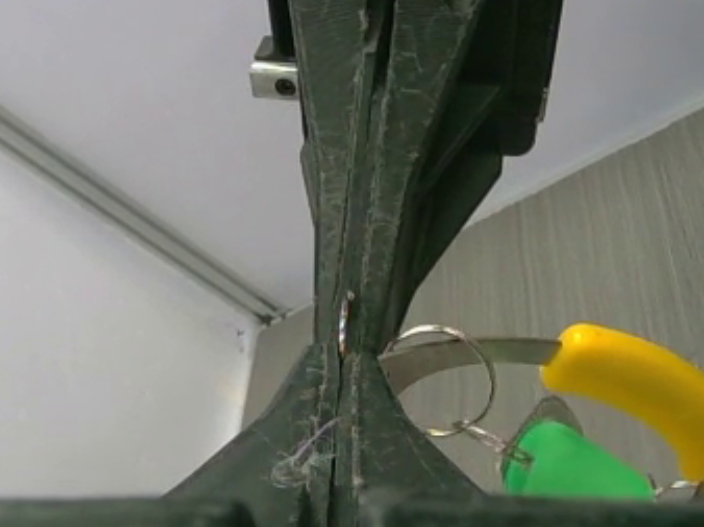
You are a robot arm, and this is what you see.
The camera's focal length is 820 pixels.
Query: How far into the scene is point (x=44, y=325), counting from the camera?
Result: About 87.0 centimetres
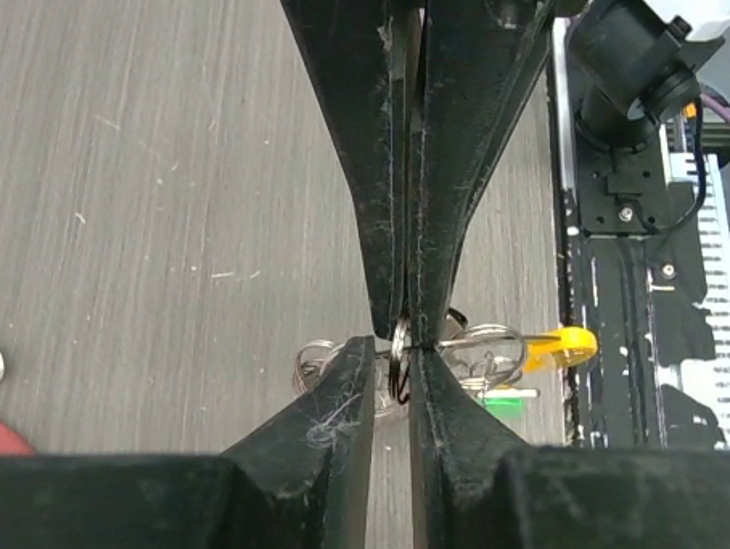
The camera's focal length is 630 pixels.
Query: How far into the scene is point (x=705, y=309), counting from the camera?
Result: About 46.2 centimetres
